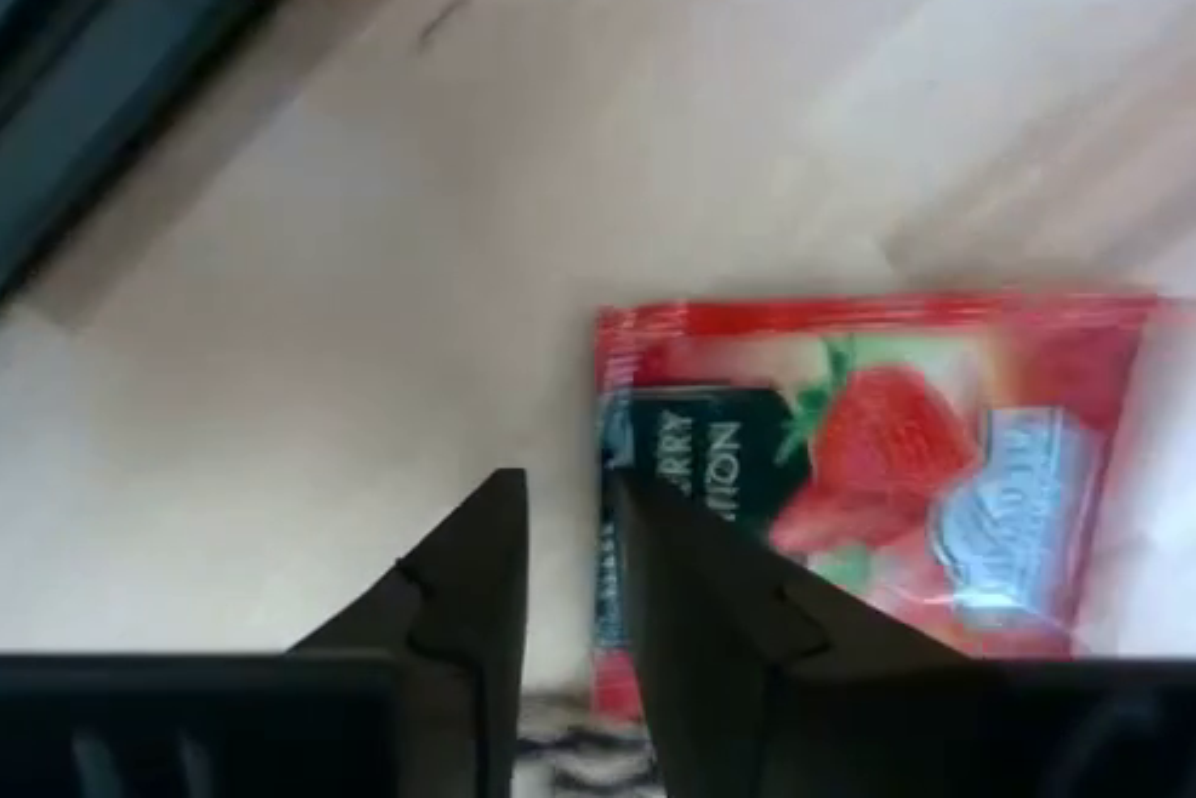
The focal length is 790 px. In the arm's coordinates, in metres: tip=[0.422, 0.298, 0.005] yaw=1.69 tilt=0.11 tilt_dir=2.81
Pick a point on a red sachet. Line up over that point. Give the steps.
Red sachet: at (886, 496)
Going straight down, the gripper lands at: (570, 494)
Gap right in the picture ≈ 0.044 m
Gap up in the picture ≈ 0.002 m
Picture right, in the arm's axes = (cos(yaw), sin(yaw)) = (cos(1.69), sin(1.69)) = (-0.119, 0.993)
Picture up, in the arm's axes = (-sin(yaw), cos(yaw)) = (-0.993, -0.119)
Move = gap right * picture right + gap up * picture up = 0.044 * (-0.119, 0.993) + 0.002 * (-0.993, -0.119) = (-0.007, 0.043) m
Goal = tip + move = (0.422, 0.298) + (-0.007, 0.043) = (0.415, 0.341) m
Distance to move = sqrt((-0.007)^2 + 0.043^2) = 0.044 m
Lined up already (within 0.02 m)? 0.044 >= 0.02, so no
